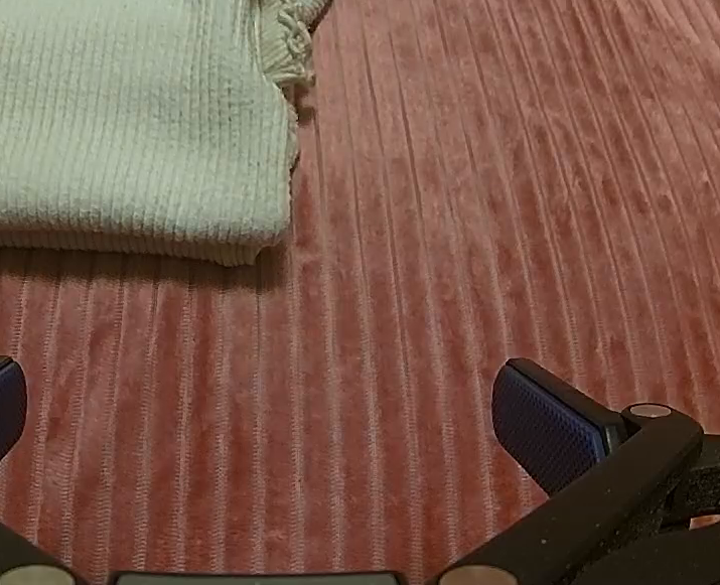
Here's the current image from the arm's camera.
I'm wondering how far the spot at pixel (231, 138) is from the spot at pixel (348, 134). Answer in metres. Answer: 0.061m.
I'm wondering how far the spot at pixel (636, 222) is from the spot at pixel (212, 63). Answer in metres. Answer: 0.173m.
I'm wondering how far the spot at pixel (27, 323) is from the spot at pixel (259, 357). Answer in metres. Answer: 0.081m.
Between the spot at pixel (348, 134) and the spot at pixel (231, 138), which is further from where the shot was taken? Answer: The spot at pixel (348, 134).
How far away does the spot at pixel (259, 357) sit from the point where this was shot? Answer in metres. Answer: 0.250m.
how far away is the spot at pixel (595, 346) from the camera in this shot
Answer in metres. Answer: 0.260m.
